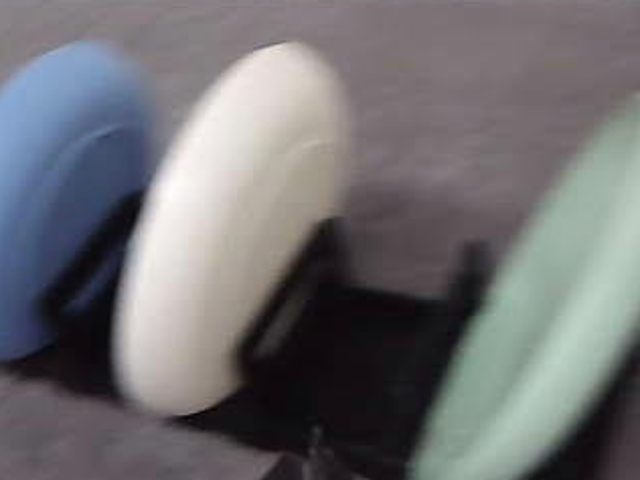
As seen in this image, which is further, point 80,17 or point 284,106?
point 80,17

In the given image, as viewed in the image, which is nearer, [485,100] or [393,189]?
[393,189]

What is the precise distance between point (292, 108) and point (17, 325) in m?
0.20

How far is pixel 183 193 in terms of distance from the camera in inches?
14.91

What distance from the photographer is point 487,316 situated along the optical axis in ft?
1.59

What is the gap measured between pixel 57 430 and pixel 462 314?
25.0 centimetres

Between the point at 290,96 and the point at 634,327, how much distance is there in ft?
0.62

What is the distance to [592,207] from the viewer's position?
17.27 inches

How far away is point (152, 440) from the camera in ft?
1.69

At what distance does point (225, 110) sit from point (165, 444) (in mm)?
212

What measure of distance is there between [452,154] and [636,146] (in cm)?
25.5

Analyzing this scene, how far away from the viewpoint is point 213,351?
428mm

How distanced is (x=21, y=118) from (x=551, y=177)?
1.094ft

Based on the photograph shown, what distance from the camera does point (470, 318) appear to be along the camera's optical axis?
48.8 cm

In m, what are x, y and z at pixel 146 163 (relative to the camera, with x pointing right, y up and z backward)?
(-0.108, 0.048, -0.570)

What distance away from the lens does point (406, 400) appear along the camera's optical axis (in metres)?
0.42

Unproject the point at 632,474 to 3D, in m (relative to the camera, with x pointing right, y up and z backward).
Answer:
(0.147, -0.110, -0.431)

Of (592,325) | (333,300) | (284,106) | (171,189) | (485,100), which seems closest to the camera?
(592,325)

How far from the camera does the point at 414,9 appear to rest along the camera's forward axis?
2.646 ft

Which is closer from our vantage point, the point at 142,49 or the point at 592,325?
the point at 592,325

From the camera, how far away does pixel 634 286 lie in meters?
0.31

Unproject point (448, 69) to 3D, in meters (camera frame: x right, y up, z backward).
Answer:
(0.101, 0.133, -0.724)

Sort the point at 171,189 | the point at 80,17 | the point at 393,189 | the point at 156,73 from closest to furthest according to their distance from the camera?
1. the point at 171,189
2. the point at 393,189
3. the point at 156,73
4. the point at 80,17
